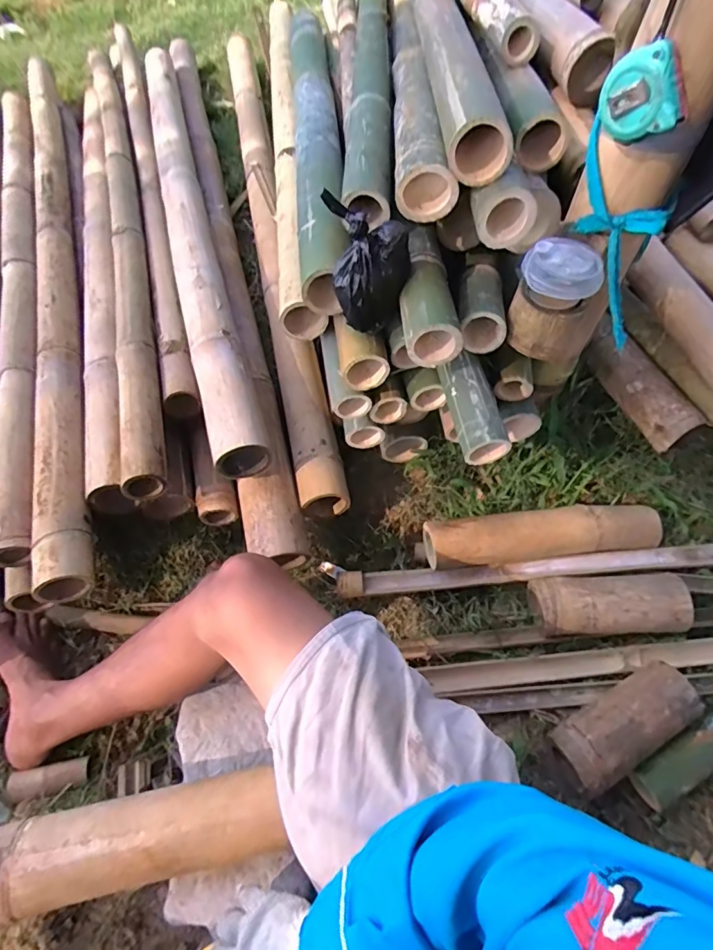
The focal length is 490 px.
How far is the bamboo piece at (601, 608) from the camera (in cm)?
74.6
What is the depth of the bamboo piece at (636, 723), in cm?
65.7
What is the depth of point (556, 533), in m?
0.766
